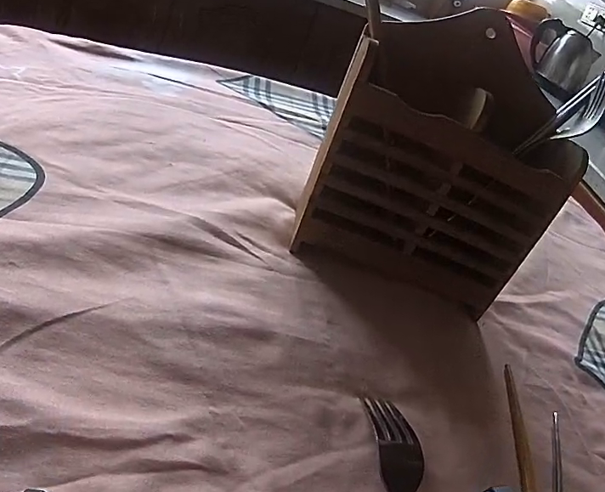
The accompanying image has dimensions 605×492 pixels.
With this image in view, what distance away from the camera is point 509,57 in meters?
0.312

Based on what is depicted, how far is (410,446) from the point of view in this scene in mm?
229

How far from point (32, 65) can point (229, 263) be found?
1.054 ft

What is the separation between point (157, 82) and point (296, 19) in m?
0.894

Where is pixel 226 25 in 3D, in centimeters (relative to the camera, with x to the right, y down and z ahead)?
(-18.1, -56.9, 125.2)

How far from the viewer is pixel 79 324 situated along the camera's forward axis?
216mm

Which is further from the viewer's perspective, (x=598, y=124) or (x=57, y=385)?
(x=598, y=124)

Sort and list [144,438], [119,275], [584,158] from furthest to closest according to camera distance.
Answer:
1. [584,158]
2. [119,275]
3. [144,438]

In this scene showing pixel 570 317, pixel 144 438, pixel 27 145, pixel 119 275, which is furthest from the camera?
pixel 570 317

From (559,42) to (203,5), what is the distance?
101.0 cm

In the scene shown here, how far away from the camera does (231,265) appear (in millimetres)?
292

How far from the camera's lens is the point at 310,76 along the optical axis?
4.440 ft

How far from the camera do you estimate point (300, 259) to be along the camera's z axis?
1.072ft

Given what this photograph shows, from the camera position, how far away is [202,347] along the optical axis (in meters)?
0.234

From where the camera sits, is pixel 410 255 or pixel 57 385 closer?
pixel 57 385

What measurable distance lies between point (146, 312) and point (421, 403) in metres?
0.146

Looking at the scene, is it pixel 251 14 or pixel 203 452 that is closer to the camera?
pixel 203 452

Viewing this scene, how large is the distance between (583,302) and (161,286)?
383mm

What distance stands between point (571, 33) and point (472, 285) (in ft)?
4.563

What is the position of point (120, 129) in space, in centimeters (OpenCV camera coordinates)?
(-13.6, -9.3, 37.8)

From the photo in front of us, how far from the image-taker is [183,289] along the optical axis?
260mm

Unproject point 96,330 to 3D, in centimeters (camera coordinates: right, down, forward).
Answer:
(-9.1, 3.5, 21.7)

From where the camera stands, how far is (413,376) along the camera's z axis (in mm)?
274
